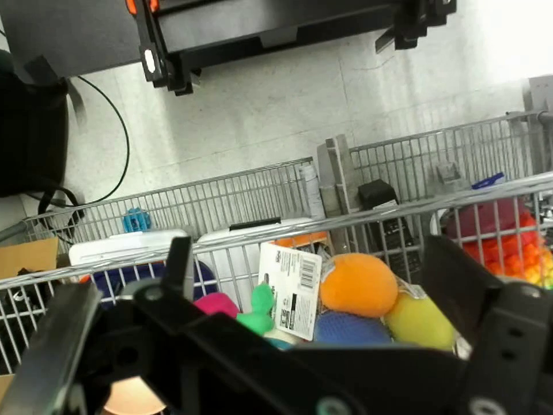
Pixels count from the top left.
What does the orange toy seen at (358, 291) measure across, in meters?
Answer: about 0.076 m
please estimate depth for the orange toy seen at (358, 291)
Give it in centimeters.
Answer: about 44.7 cm
